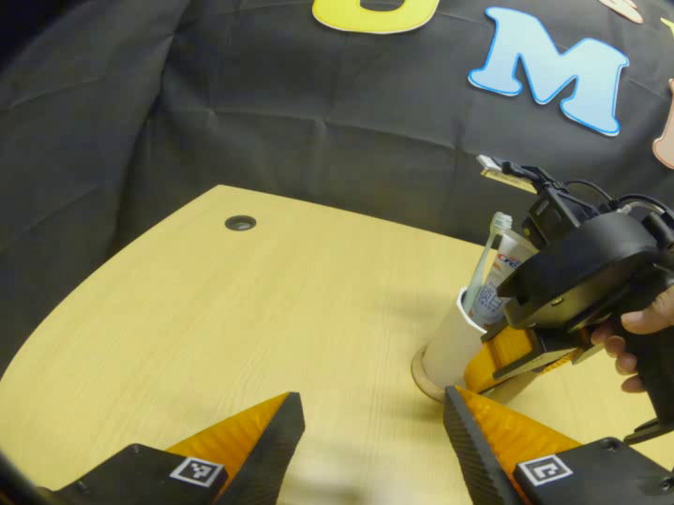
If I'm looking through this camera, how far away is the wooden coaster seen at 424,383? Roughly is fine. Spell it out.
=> Eleven inches.
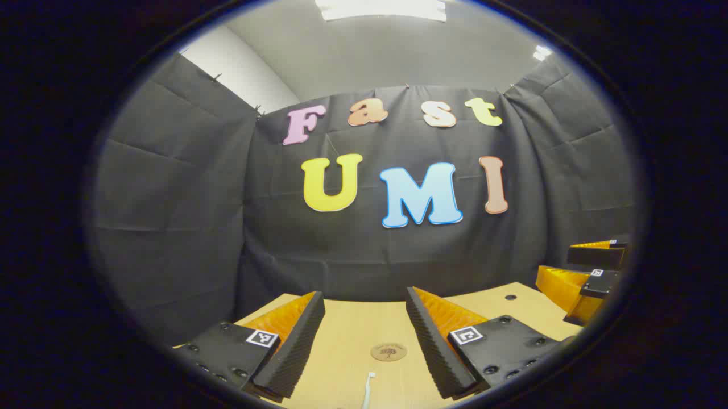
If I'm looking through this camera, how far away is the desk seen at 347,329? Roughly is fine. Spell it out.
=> Nineteen inches.
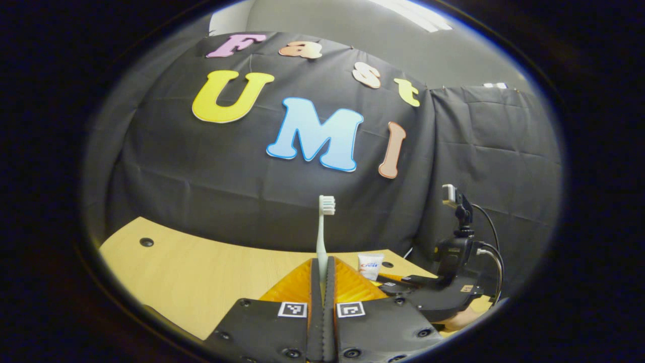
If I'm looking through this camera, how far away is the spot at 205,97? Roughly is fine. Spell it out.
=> Eighteen inches.
